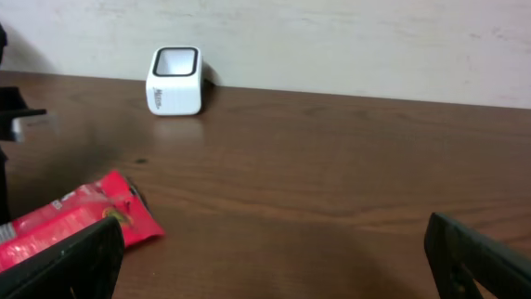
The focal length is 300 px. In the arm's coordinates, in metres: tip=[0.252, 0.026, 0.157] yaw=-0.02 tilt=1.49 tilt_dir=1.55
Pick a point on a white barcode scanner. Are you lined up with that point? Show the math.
White barcode scanner: at (174, 81)
Spot straight below the gripper: below the image
Gap right in the image ~ -0.154 m
Gap up in the image ~ 0.391 m
Image right, in the arm's axes = (cos(yaw), sin(yaw)) = (cos(-0.02), sin(-0.02)) = (1.000, -0.020)
Image up, in the arm's axes = (-sin(yaw), cos(yaw)) = (0.020, 1.000)
Move = gap right * image right + gap up * image up = -0.154 * (1.000, -0.020) + 0.391 * (0.020, 1.000) = (-0.146, 0.394) m
Goal = tip + move = (0.252, 0.026) + (-0.146, 0.394) = (0.106, 0.420) m
Length of the move = sqrt((-0.146)**2 + 0.394**2) = 0.420 m
Lined up (within 0.02 m)? 0.420 >= 0.02, so no
